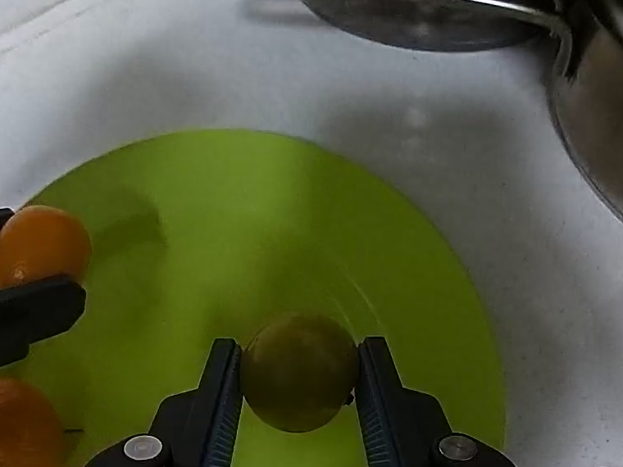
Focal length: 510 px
farther from viewpoint the green plate at pixel <216, 231> vs the yellow-green fruit at pixel <302, 364>	The green plate
the yellow-green fruit at pixel <302, 364> - width	2.5 centimetres
